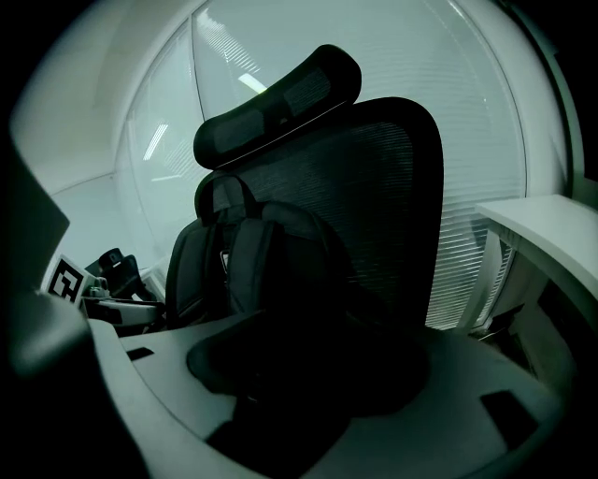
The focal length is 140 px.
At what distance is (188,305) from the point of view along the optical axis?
157 millimetres

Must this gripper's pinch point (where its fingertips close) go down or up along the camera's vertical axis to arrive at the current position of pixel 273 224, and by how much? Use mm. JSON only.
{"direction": "up", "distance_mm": 71}

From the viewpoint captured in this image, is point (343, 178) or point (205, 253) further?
point (343, 178)

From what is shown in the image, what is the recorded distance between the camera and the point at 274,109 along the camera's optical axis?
21.5 cm

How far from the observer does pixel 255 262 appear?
148 mm

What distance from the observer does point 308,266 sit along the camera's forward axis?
0.138 meters

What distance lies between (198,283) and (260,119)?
0.316 metres

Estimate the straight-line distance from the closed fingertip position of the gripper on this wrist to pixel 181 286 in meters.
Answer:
0.175

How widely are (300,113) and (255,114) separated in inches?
4.31

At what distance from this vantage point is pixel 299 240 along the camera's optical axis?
147 millimetres

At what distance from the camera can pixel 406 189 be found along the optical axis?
0.177 meters

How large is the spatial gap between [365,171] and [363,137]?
5.7cm

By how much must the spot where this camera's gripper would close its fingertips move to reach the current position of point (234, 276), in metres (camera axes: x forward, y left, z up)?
(0.047, 0.070, 0.011)

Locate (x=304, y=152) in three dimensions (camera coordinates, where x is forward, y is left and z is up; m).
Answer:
(0.228, -0.005, 0.155)

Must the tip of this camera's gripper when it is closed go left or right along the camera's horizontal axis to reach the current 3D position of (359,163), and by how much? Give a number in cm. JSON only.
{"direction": "right", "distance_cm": 9.9}

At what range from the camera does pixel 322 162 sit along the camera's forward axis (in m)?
0.220

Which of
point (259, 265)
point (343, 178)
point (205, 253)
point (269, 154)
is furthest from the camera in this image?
point (269, 154)

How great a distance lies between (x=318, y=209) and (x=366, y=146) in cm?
13.1

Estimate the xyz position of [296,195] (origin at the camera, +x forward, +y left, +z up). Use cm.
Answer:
(24.9, 0.8, 8.0)

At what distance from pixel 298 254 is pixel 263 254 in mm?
39

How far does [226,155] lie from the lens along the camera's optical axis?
0.867ft

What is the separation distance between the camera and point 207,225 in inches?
7.89

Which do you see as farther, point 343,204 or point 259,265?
point 343,204

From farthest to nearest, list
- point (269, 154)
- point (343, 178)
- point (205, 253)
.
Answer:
point (269, 154) → point (343, 178) → point (205, 253)

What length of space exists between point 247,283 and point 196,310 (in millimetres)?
99

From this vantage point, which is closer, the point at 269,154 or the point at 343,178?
the point at 343,178

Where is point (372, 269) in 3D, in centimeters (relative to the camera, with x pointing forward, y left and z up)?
(21.2, -11.5, -4.8)
